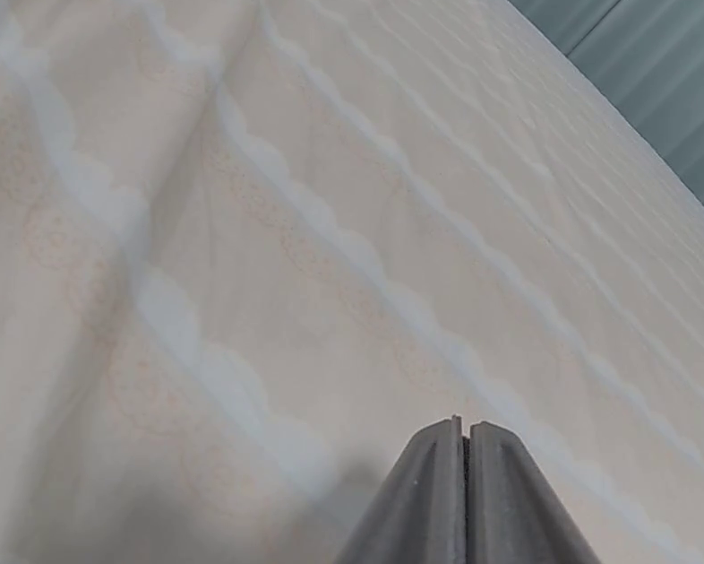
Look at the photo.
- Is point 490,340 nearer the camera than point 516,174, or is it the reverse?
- Of point 490,340 and point 516,174, the shallower in depth is point 490,340.
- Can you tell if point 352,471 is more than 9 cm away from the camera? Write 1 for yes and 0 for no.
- 1
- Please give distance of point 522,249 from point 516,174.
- A straight line from point 522,249 to point 516,174 would be 8.5 cm long.
